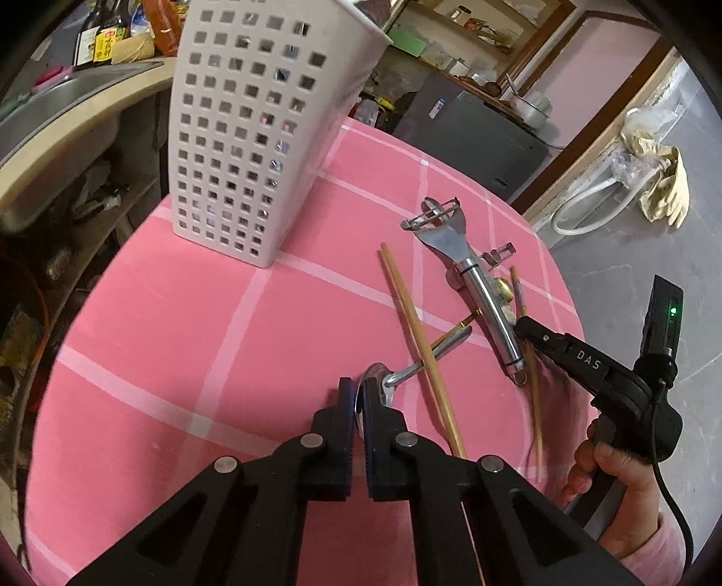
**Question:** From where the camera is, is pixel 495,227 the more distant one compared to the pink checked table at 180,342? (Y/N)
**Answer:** Y

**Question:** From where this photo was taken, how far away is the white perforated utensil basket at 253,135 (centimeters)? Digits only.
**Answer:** 8.7

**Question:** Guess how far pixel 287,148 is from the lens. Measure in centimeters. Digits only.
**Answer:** 9.2

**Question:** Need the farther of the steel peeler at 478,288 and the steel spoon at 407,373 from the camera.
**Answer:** steel peeler

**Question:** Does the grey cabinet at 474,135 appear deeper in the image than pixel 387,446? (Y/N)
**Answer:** Y

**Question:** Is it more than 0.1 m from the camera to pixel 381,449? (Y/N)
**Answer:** N

